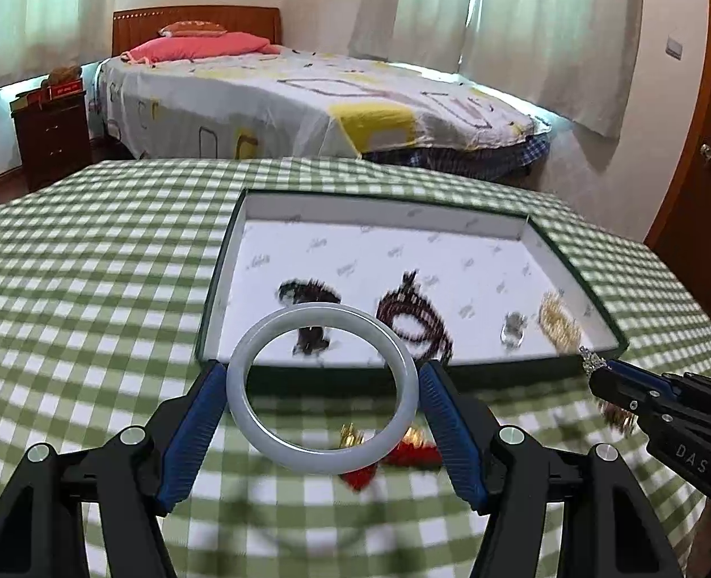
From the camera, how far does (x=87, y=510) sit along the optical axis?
0.368 feet

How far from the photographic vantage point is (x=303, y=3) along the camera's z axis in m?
1.98

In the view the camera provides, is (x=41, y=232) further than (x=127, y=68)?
No

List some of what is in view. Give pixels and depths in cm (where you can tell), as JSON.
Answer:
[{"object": "green tray", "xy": [466, 368], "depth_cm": 20.1}, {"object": "bed", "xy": [312, 104], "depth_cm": 52.9}, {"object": "pale white bangle", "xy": [244, 365]}]

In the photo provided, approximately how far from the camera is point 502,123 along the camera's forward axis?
1120mm

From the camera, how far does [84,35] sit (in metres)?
1.16

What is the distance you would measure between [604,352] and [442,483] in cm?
17.8

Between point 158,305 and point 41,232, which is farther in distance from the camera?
point 41,232

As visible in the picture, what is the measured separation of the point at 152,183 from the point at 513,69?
168.0cm

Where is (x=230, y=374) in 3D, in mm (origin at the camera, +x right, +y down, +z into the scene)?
(-44, 31, 116)

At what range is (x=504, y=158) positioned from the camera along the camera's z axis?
115.1 cm

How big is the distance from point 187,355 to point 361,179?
326 mm

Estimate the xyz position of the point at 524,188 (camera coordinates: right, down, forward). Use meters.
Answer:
(0.903, -0.519, 1.652)

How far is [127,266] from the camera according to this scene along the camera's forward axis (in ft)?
0.84

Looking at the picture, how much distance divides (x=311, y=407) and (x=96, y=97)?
2311mm

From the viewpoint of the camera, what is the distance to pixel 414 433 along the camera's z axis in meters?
0.19

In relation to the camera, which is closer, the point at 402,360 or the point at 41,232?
the point at 402,360

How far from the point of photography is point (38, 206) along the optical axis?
12.03 inches
